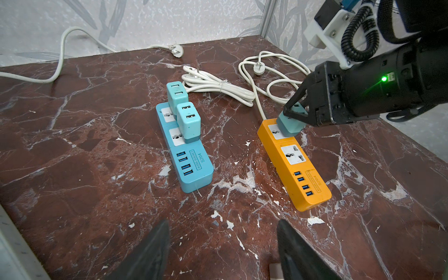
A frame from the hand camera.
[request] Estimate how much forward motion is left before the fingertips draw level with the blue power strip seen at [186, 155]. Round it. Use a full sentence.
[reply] The blue power strip seen at [186, 155] lies ahead of the gripper tips, along the gripper axis, by 14 cm.
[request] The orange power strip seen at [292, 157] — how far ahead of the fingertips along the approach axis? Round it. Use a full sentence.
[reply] The axial distance from the jaws to the orange power strip seen at [292, 157] is 16 cm.
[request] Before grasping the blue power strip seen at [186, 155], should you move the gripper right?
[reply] No.
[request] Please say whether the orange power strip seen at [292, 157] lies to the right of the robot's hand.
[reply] Yes.
